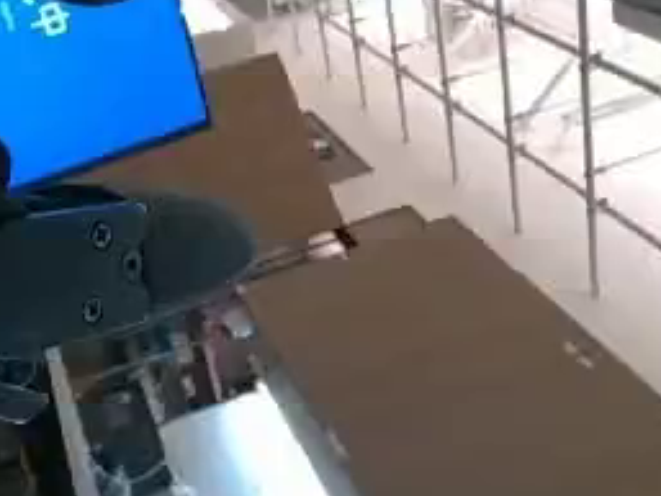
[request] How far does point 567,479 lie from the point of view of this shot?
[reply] About 266.2 cm
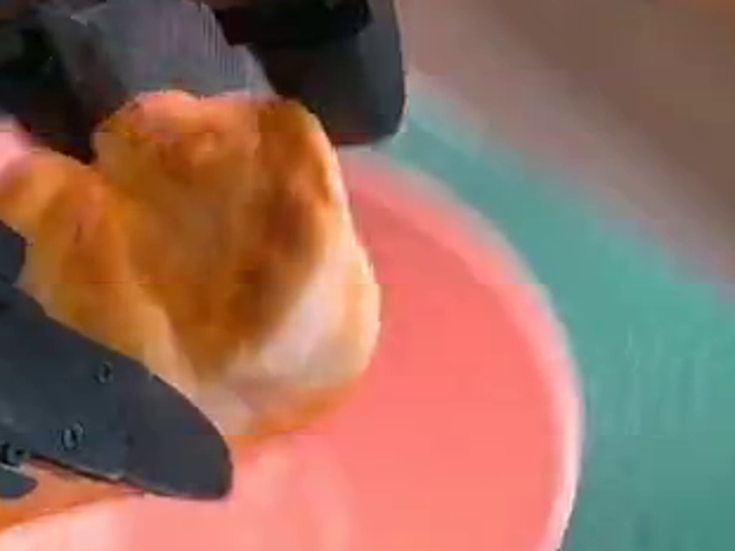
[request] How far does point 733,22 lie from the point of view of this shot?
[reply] About 254.3 cm
